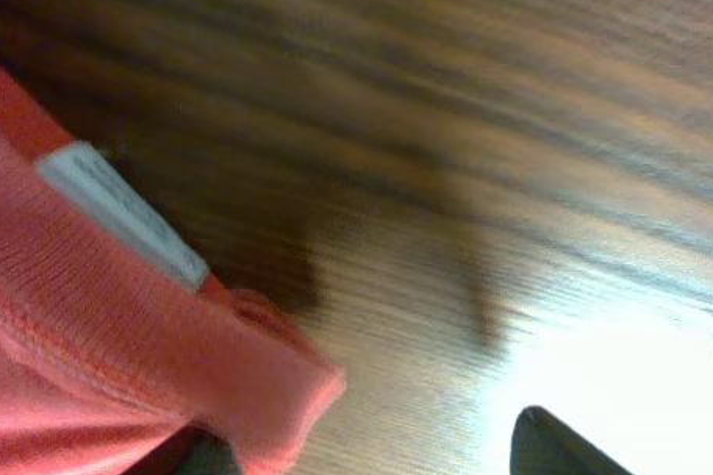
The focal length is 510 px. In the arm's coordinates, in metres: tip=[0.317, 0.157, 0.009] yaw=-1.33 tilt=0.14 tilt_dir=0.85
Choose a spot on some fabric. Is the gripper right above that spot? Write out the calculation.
Fabric: pixel (143, 371)
Where the gripper would land: (384, 367)
Offset right in the image ~ -0.040 m
Offset up in the image ~ 0.014 m
Image right, in the arm's axes = (cos(yaw), sin(yaw)) = (cos(-1.33), sin(-1.33)) = (0.238, -0.971)
Image up, in the arm's axes = (-sin(yaw), cos(yaw)) = (0.971, 0.238)
Move = offset right * image right + offset up * image up = -0.040 * (0.238, -0.971) + 0.014 * (0.971, 0.238) = (0.004, 0.042) m
Goal = tip + move = (0.317, 0.157) + (0.004, 0.042) = (0.321, 0.199) m
Distance to move = sqrt(0.004**2 + 0.042**2) = 0.042 m
Lined up (within 0.02 m)? 0.042 >= 0.02, so no
